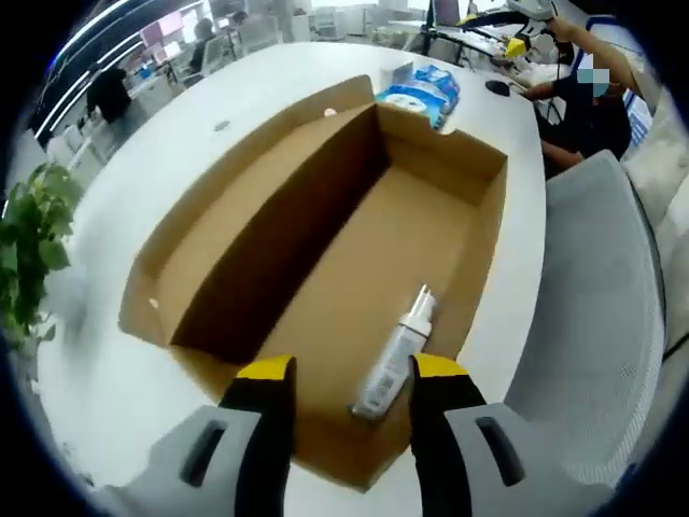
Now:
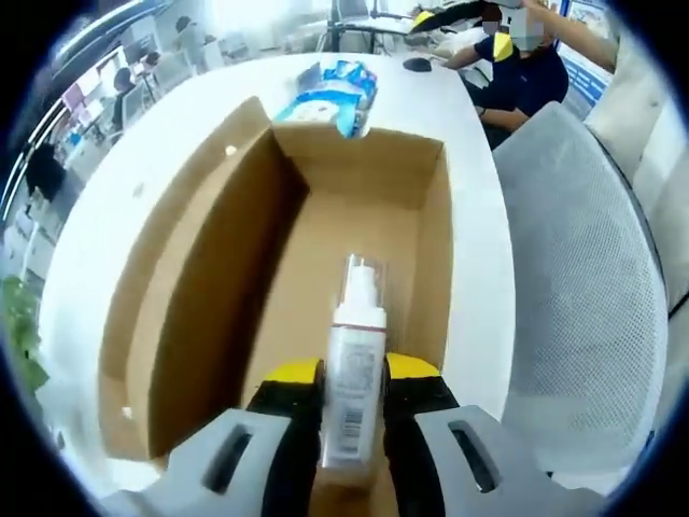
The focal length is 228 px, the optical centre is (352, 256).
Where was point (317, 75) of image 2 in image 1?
[409, 73]
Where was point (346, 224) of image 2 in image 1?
[413, 201]
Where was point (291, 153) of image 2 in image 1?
[386, 129]
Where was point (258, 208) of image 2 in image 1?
[349, 164]
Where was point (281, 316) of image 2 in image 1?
[342, 256]
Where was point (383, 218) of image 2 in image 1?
[445, 205]
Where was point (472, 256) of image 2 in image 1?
[508, 260]
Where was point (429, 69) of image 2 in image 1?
[507, 94]
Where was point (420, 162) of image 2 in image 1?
[485, 167]
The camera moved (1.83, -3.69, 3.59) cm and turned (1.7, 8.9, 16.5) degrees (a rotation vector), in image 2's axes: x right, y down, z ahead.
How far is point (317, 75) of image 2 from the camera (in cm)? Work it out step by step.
Match in image 1: (409, 73)
Lens distortion: too large to triangulate
Depth by eye ≈ 32.7 cm
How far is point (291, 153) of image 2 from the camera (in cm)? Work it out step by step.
Match in image 1: (386, 129)
Lens distortion: too large to triangulate
Depth by eye ≈ 19.8 cm
